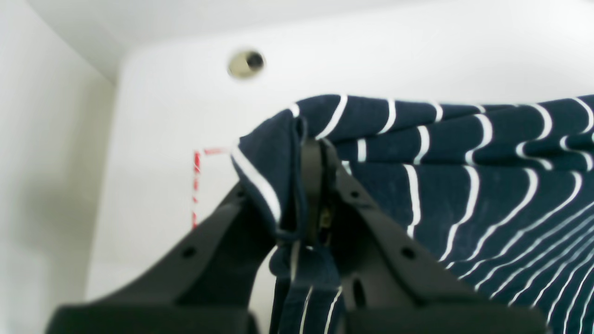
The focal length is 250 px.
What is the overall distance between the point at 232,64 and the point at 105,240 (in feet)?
1.074

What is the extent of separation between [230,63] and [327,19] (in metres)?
0.186

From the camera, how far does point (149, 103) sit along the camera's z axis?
420 mm

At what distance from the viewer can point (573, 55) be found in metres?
0.346

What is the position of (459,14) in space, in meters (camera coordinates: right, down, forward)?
(0.255, -0.252, 0.404)

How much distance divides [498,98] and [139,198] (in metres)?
0.520

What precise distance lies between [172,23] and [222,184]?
0.329m

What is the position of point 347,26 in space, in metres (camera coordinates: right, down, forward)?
(0.077, -0.243, 0.426)

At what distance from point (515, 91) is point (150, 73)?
1.880 ft

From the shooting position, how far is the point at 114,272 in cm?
32.8

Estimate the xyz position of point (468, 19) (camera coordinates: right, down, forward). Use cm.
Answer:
(26.6, -23.9, 39.7)

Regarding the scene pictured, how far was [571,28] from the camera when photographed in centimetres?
36.3

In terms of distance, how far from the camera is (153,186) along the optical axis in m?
0.365

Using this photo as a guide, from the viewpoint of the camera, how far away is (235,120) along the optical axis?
1.269 ft

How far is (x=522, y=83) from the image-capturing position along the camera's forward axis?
342 millimetres

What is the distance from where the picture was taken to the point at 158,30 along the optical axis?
1.514ft

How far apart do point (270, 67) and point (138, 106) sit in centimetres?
23.1

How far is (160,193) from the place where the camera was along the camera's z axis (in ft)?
1.180
